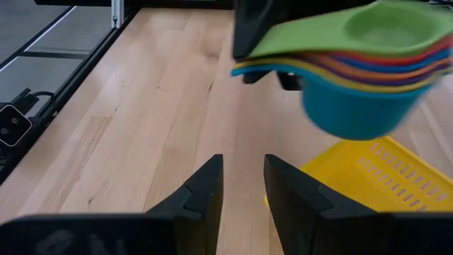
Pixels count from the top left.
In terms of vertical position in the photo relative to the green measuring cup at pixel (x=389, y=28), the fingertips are further down.
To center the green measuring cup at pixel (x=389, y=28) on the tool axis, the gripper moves 3.7 inches to the right and 2.5 inches up.
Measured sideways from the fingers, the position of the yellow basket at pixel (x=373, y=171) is 6.1 inches to the right.
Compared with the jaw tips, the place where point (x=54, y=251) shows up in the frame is lower.
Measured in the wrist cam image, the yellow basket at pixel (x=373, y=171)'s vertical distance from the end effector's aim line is 3.2 inches down.
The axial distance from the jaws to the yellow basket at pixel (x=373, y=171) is 5.0 inches.
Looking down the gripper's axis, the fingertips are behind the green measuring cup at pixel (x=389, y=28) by 2.5 inches.
